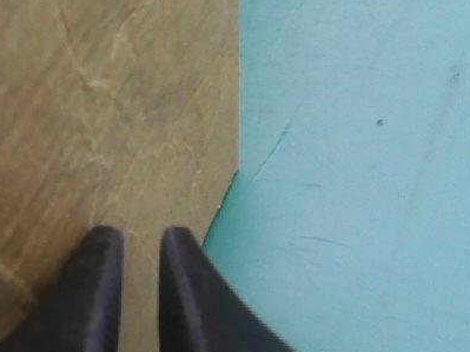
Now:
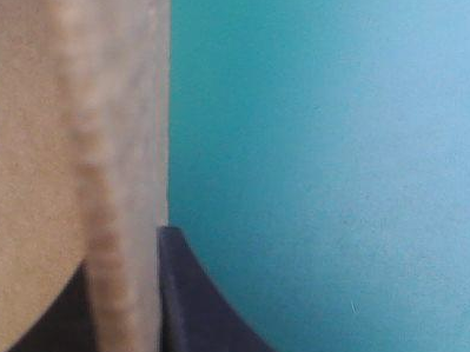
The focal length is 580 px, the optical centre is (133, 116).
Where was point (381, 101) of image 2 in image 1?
out of view
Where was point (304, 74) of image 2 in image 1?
out of view
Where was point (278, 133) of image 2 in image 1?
out of view
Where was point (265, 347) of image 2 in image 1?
on the gripper
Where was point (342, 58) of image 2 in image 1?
out of view
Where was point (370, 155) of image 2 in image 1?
out of view
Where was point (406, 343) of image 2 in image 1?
[304, 81]
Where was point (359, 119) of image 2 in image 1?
out of view
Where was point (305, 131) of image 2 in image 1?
out of view
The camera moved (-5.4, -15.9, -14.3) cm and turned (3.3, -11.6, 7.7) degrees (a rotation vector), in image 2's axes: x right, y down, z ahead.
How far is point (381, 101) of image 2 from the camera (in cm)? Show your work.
Match in image 1: out of view, so can't triangulate
Depth by eye: about 44.5 cm
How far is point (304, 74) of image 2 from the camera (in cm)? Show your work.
Match in image 1: out of view, so can't triangulate
Depth by eye: about 48.2 cm
